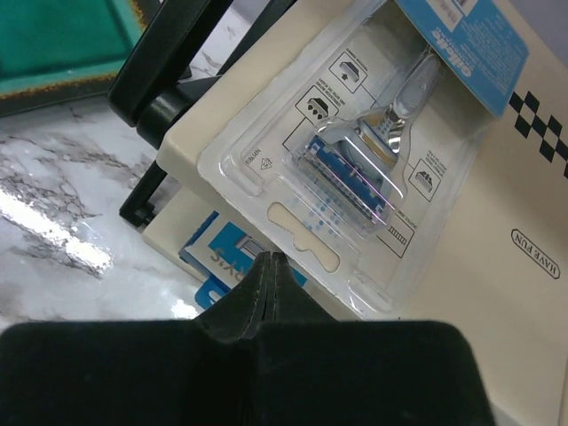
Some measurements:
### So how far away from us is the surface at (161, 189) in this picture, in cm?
About 34.3 centimetres.

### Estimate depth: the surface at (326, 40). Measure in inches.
It's roughly 6.3 inches from the lens.

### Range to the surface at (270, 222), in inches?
I'd say 5.2 inches.

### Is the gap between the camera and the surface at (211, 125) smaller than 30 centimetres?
Yes

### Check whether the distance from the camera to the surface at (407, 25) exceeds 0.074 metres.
Yes

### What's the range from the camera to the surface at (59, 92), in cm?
Roughly 30.7 centimetres from the viewpoint.

